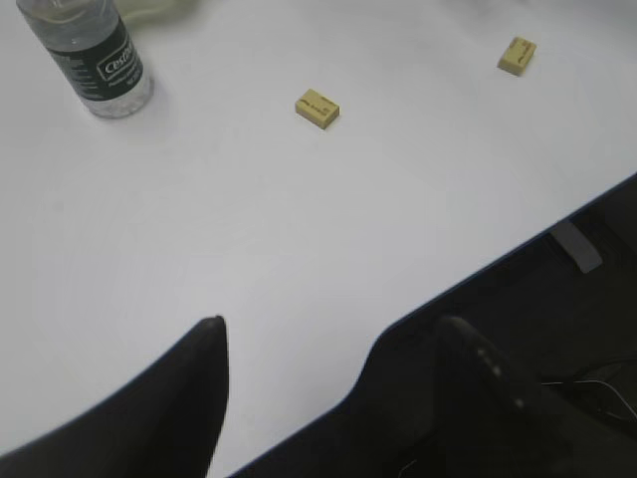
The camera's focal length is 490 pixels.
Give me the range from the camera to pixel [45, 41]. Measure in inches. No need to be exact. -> Depth: 13 in.
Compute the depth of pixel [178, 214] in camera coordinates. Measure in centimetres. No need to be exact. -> It's about 37 cm away.
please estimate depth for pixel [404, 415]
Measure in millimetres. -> It's roughly 961 mm from the lens.
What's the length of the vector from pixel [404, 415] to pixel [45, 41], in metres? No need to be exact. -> About 0.87 m.
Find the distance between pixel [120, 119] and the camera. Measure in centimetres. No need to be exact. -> Its depth is about 41 cm.
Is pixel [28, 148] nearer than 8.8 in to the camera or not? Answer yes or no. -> No
